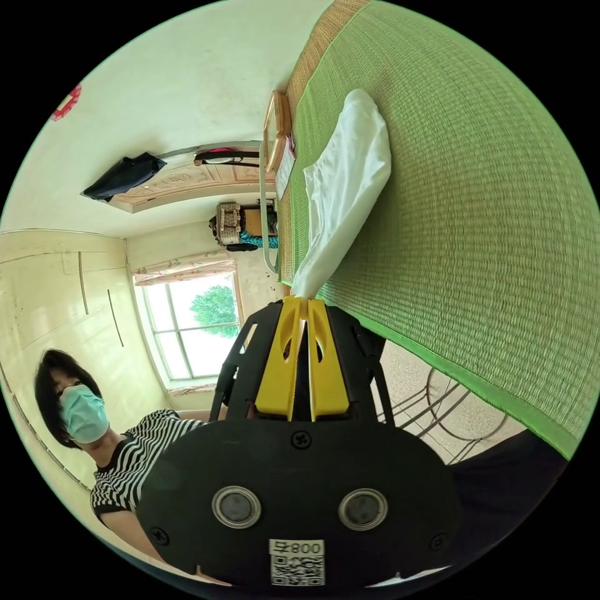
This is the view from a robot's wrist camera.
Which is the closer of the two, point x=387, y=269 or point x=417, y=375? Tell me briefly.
That would be point x=387, y=269.
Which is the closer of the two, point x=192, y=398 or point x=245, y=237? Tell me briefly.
That would be point x=245, y=237.
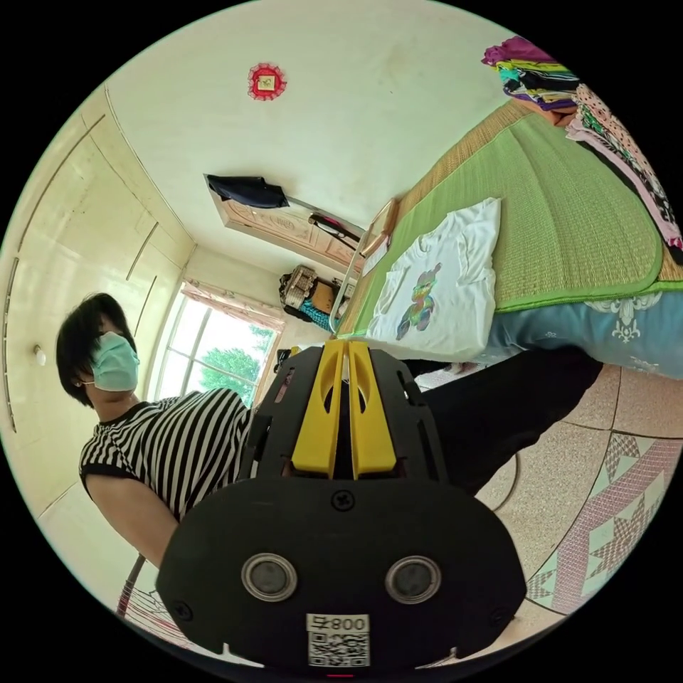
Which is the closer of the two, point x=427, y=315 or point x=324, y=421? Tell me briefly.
That would be point x=324, y=421.
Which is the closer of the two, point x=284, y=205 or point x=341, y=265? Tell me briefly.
That would be point x=284, y=205.
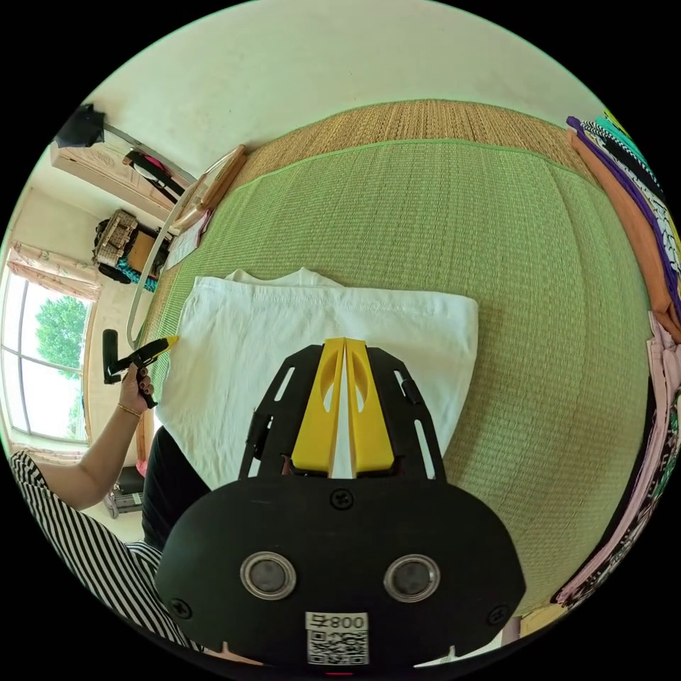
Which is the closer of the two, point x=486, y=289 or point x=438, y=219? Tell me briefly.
That would be point x=486, y=289.
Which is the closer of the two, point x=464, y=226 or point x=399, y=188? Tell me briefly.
That would be point x=464, y=226.
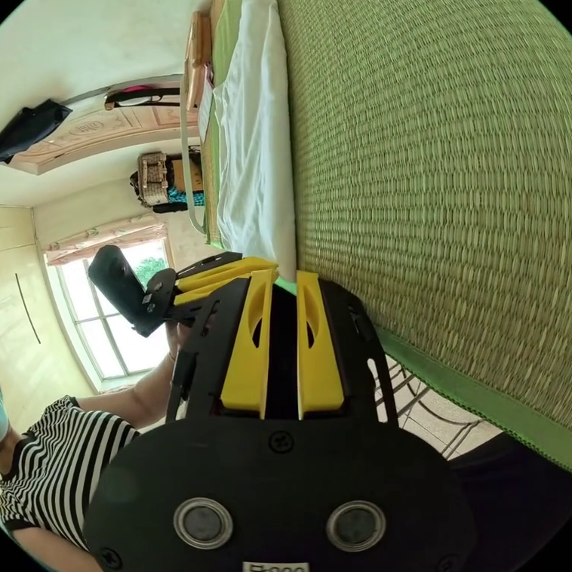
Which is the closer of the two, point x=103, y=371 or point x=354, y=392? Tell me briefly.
That would be point x=354, y=392.
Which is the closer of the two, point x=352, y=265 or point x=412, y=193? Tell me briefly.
That would be point x=412, y=193.
